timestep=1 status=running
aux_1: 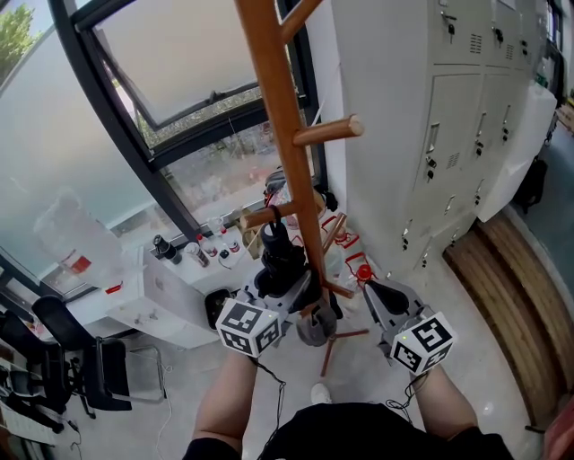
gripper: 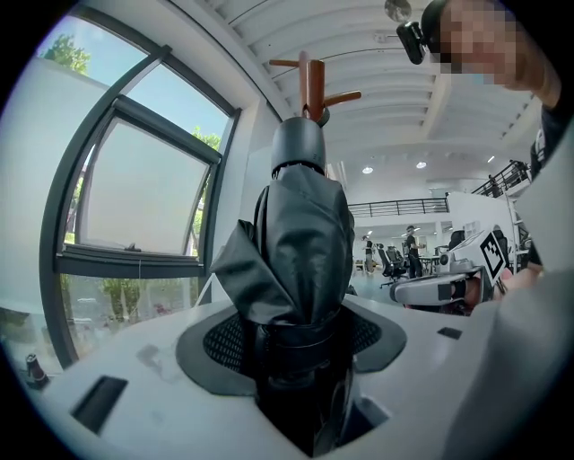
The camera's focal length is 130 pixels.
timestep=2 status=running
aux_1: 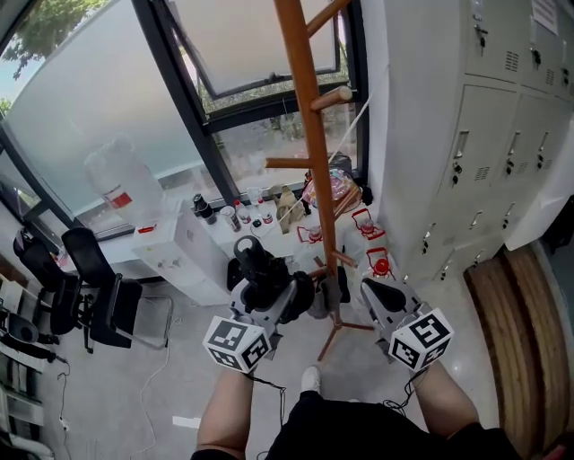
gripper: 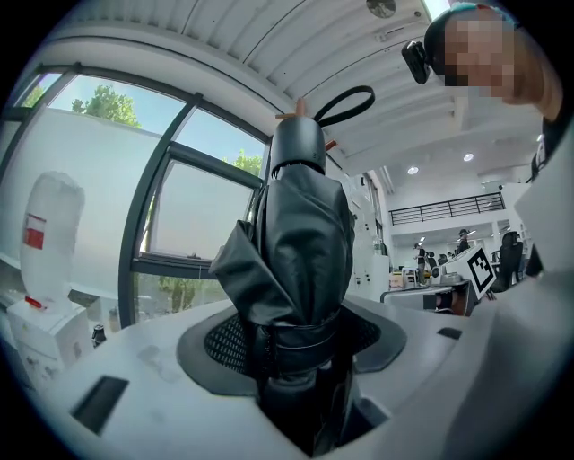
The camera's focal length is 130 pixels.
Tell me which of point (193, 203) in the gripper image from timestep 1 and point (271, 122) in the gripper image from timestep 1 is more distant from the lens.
Point (271, 122) in the gripper image from timestep 1.
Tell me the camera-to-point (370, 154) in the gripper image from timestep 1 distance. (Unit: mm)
1765 millimeters.
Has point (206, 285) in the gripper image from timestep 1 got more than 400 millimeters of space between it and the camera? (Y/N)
Y.
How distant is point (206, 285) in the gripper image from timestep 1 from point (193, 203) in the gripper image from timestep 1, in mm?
657 millimeters.
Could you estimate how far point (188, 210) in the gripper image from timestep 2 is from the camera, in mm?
918 millimeters.
